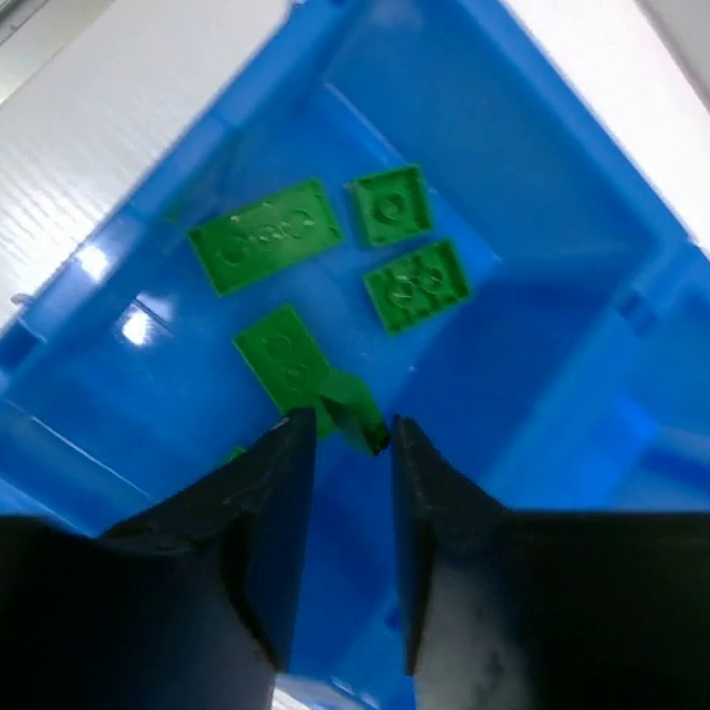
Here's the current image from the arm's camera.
Question: At what distance from the camera does the small green lego @ [391, 198] appear? Use a full sentence.
Answer: The depth at the small green lego @ [391, 198] is 10.7 in.

Question: Does the hand's line of travel pass the small green lego @ [391, 198] at a distance of 2 in or less? Write 1 for yes and 0 for no.
Answer: 1

